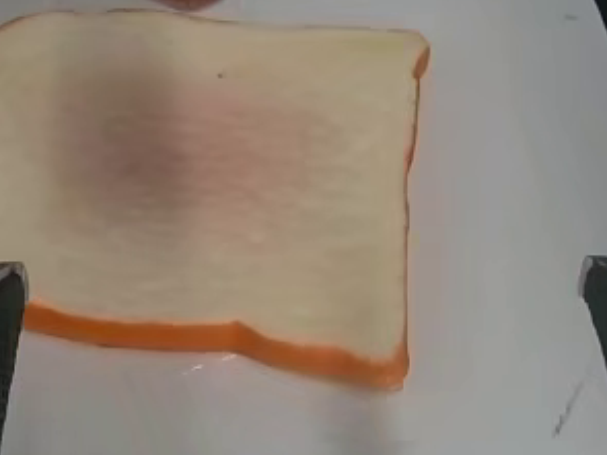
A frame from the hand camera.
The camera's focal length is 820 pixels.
Q: How far from the camera would you say the spot at pixel (x=515, y=97) is in centimetres?
A: 23.9
Q: Report the depth value at the spot at pixel (x=433, y=223). Answer in centimetres.
A: 21.6
Q: Please estimate how far the spot at pixel (x=239, y=87) lies from the spot at pixel (x=515, y=97). Answer in centimetres.
A: 8.0
Q: What depth does the camera see the spot at pixel (x=519, y=9) at in centimetres?
A: 25.9
Q: How far away does the spot at pixel (x=531, y=213) sit from the point where this was shot in centimetres?
A: 21.9
Q: the camera and the spot at pixel (x=93, y=103) more than 40 cm apart?
A: no
Q: Need depth of the spot at pixel (x=513, y=208) from the camera. Answer in centimetres.
A: 21.9
Q: From the camera, how far is the spot at pixel (x=239, y=87) in centimetres?
A: 22.7
